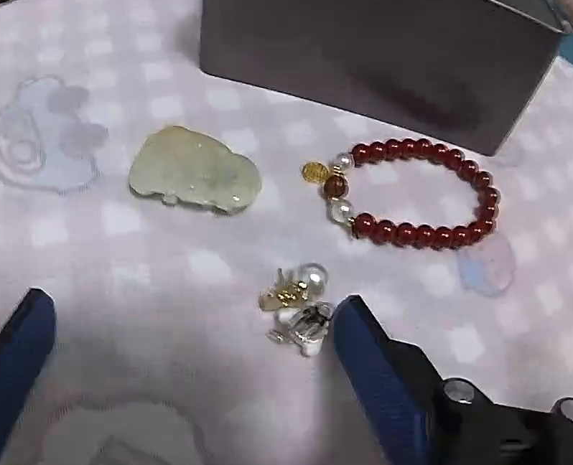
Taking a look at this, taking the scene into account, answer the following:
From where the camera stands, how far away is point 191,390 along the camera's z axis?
11.1cm

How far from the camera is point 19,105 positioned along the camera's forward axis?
0.491 ft

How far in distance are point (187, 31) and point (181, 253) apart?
0.120 meters

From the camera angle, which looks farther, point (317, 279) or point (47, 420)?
point (317, 279)

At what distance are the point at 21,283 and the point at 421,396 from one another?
0.366ft

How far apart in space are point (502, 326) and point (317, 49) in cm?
12.2

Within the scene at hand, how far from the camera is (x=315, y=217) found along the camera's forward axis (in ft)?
0.486

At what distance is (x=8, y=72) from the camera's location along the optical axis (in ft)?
0.519

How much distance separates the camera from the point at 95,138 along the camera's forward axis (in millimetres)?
148

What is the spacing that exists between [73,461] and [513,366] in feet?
0.449

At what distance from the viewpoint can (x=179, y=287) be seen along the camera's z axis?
12.6 cm

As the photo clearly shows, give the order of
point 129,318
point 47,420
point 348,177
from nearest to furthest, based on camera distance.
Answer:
1. point 47,420
2. point 129,318
3. point 348,177

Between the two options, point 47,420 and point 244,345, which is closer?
point 47,420

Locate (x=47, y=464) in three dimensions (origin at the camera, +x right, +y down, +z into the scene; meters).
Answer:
(-0.057, 0.063, 0.090)

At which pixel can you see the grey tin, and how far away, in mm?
(368, 39), 150 mm

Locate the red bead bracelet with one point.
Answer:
(414, 190)

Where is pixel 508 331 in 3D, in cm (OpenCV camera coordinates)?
(7.9, 3.6, 13.9)

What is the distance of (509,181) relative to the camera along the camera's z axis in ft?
0.586

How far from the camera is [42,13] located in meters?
0.184
